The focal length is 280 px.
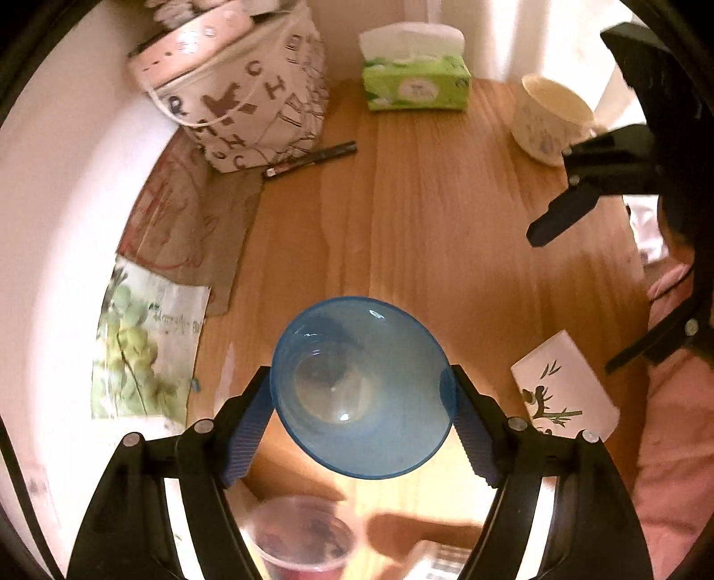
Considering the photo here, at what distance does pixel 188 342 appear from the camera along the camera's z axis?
26.9 cm

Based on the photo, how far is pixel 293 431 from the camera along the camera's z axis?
101 mm

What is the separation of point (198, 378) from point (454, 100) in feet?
1.482

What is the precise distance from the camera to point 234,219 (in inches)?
11.66

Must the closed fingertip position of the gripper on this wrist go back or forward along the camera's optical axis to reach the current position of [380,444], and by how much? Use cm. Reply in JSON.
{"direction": "back", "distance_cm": 2.6}

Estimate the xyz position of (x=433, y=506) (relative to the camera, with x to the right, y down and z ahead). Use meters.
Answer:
(0.066, 0.184, 0.180)

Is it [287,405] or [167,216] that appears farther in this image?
[167,216]

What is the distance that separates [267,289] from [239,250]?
0.210 feet

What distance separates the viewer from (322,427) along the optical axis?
0.359ft

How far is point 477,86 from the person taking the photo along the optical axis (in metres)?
0.293

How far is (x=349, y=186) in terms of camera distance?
279 mm

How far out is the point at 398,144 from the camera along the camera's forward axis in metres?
0.282

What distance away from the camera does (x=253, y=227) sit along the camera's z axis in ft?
0.949

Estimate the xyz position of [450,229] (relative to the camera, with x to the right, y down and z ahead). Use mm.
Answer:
(89, -66, 245)

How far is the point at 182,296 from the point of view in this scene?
280 mm

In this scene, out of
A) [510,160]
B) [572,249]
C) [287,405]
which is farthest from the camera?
[510,160]

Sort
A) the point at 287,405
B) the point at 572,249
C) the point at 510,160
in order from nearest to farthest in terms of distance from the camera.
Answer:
1. the point at 287,405
2. the point at 572,249
3. the point at 510,160

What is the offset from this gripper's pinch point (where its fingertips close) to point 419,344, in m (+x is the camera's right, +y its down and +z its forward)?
(0.027, -0.015, -0.016)

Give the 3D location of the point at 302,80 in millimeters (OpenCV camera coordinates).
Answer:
(-67, -261, 242)

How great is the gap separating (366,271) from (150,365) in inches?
10.73

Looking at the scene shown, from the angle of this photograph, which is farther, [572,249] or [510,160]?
[510,160]

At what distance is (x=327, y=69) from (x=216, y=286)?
0.384 metres

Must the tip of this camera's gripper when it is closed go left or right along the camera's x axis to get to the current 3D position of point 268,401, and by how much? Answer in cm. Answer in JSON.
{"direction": "left", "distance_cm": 3.6}

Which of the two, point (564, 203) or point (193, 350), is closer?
point (564, 203)

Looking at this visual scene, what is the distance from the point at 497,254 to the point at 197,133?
13.73 inches

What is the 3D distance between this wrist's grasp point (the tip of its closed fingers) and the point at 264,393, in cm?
4.9

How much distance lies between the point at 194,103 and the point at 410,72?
238 mm
